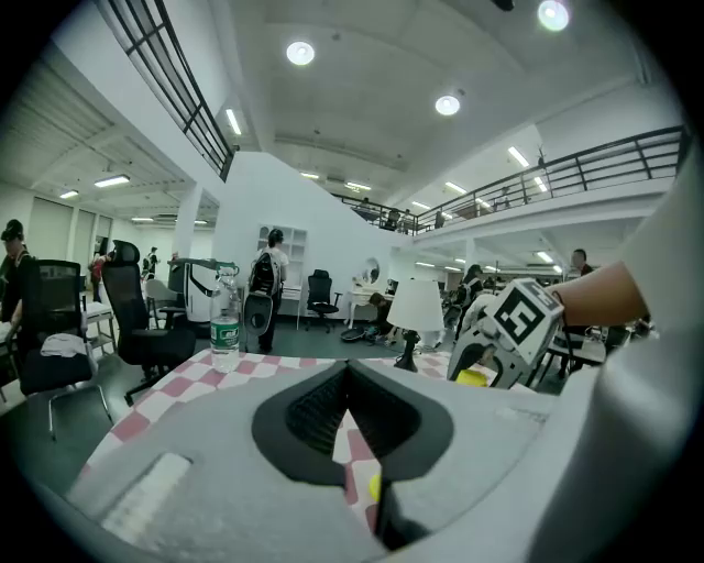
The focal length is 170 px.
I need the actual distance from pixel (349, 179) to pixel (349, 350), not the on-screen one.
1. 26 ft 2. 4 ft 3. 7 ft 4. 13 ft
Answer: 1
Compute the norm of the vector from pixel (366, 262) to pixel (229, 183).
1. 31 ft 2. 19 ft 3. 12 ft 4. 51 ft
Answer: 3
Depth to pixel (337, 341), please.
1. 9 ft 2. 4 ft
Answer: 1
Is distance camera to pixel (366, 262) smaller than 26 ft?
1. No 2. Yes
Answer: 2
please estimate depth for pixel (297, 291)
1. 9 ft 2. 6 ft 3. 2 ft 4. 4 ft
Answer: 1
